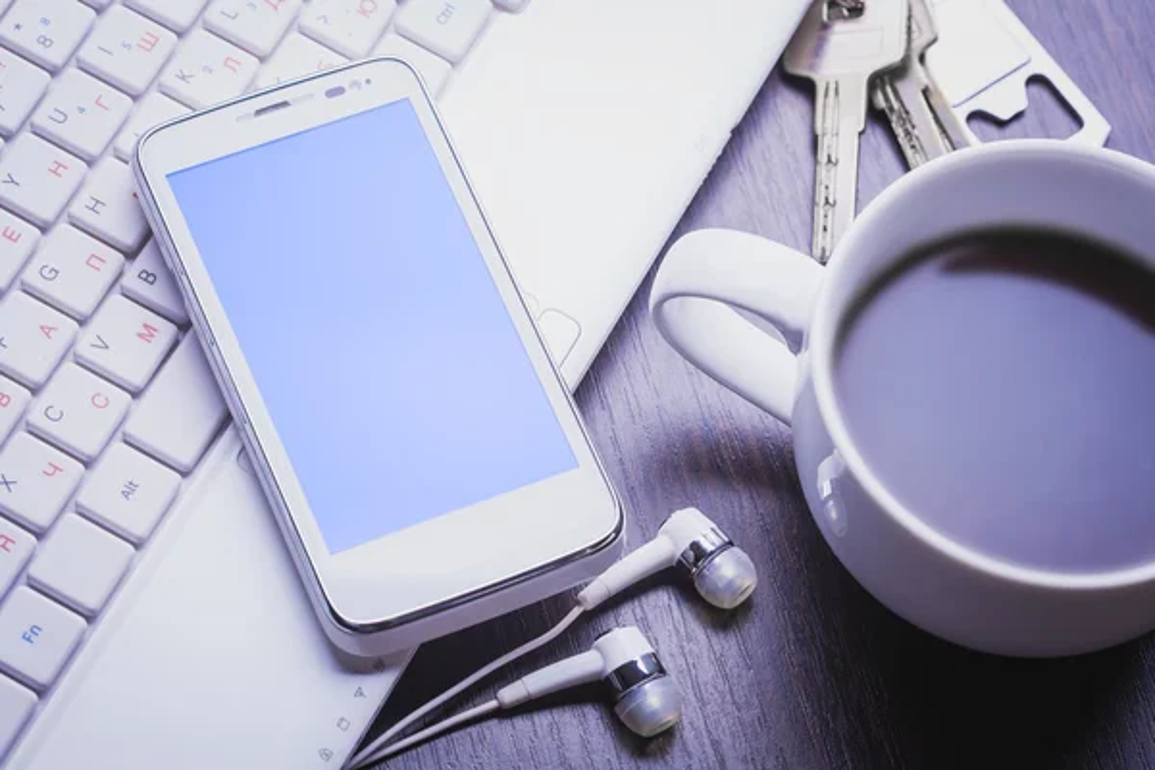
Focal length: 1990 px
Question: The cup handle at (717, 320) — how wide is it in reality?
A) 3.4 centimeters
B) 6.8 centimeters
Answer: A) 3.4 centimeters

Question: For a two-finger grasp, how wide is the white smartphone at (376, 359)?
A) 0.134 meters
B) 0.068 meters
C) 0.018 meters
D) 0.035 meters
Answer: B) 0.068 meters

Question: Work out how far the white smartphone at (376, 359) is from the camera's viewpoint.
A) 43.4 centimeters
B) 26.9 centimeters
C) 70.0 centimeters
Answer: A) 43.4 centimeters

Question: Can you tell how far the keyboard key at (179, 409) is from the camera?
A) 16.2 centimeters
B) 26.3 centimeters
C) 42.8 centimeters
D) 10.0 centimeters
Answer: C) 42.8 centimeters

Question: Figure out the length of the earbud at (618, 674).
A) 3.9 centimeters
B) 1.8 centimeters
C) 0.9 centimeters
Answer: A) 3.9 centimeters

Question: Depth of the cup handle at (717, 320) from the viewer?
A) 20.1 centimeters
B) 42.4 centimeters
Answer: B) 42.4 centimeters

